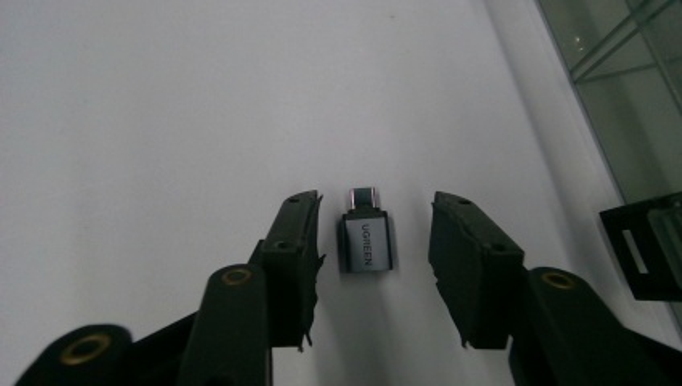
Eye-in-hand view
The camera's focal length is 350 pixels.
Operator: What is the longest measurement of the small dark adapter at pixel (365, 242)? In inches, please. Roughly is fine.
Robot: 1
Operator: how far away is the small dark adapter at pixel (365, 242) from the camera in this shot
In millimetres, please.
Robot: 107
